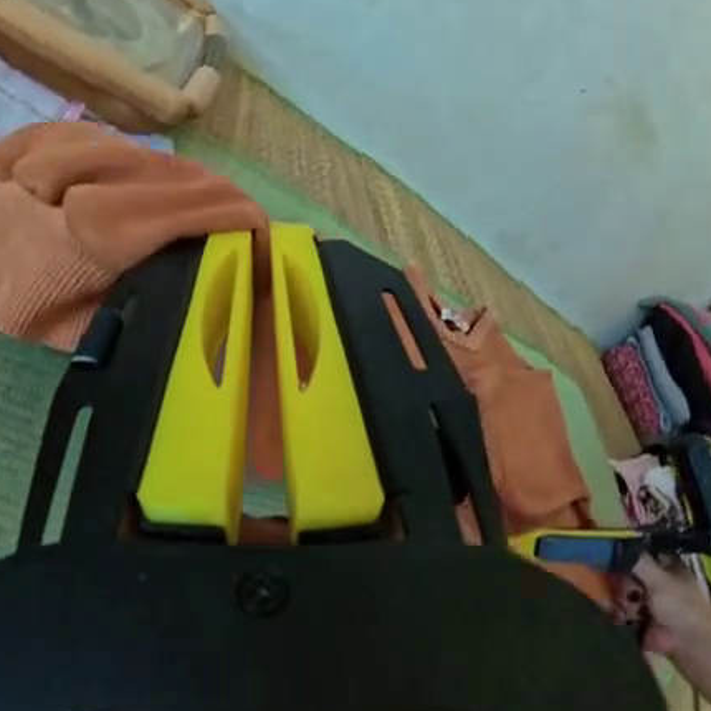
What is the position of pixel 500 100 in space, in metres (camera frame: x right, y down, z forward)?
(0.358, -0.561, 0.944)

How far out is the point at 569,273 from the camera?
1.60 meters

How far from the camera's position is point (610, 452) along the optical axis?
1354mm

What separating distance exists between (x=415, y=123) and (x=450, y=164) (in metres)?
0.17

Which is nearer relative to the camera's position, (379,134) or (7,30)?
(7,30)

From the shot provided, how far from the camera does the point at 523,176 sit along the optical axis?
1.17 m

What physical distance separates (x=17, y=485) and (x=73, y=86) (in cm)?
39.3

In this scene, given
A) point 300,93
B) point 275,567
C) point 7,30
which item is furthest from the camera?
point 300,93

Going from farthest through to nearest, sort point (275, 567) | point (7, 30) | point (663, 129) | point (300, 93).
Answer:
point (663, 129) > point (300, 93) > point (7, 30) > point (275, 567)

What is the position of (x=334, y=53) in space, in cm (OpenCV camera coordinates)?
(-2.1, -58.3, 78.0)

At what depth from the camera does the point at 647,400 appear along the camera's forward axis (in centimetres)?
180.6

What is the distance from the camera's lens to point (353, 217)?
2.566ft

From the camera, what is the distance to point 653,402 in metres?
1.79

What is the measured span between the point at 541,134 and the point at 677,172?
26.23 inches

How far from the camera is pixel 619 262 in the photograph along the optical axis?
1.63 m

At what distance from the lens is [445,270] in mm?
993

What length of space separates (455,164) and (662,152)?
74.9 centimetres

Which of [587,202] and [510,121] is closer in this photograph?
[510,121]

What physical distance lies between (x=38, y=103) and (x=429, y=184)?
95.0 cm

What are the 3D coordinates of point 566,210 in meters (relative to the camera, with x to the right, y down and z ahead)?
(0.662, -0.406, 1.322)

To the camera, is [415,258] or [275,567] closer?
[275,567]

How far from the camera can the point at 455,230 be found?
1.24 metres

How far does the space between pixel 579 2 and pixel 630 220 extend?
884 millimetres
